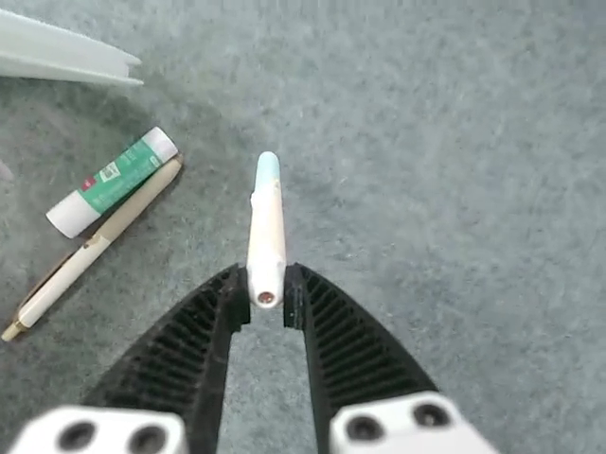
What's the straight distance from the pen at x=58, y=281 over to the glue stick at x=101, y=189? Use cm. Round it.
Close to 6 cm.

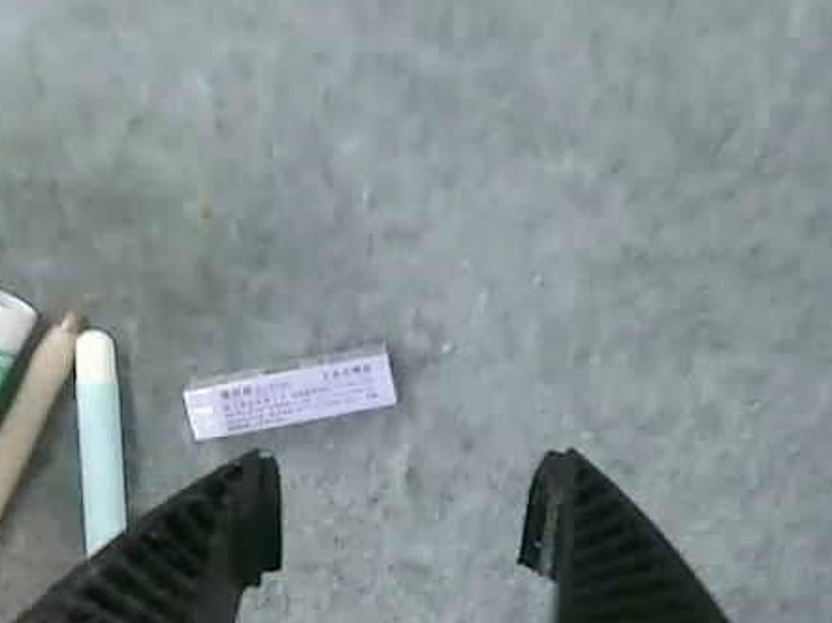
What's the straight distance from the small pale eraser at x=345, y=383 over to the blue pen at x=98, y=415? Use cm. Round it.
Close to 7 cm.

